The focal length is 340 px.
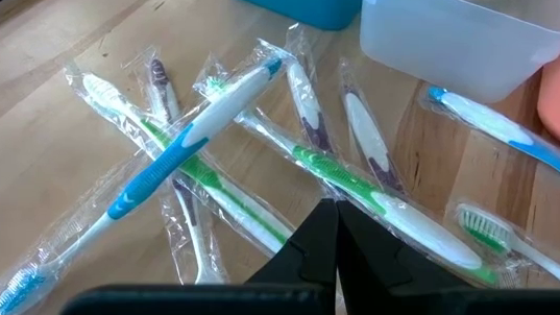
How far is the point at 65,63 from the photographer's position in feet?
0.797

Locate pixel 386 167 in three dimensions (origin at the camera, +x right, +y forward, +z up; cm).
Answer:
(6.0, 18.8, -0.6)

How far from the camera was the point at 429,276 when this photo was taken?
5.8 cm

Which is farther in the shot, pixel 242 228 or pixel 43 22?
pixel 43 22

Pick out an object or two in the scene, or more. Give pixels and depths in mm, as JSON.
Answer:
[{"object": "green-and-white brush", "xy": [386, 197], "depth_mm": 168}]

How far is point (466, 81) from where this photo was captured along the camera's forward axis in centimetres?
21.6

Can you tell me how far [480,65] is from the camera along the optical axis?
0.201 metres

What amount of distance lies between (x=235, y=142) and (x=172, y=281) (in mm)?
84

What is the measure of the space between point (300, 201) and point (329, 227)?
4.02 inches

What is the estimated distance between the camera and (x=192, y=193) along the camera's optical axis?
172 millimetres

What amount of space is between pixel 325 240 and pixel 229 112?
0.117 meters

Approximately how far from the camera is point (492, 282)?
0.151m

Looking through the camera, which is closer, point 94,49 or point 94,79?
point 94,79

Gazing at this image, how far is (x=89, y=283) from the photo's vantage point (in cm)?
16.5

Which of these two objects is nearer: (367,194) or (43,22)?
(367,194)

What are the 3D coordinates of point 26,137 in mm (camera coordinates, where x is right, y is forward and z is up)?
(-150, 210, 12)

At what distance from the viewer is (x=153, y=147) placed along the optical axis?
178mm

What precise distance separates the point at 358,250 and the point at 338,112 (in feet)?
0.507
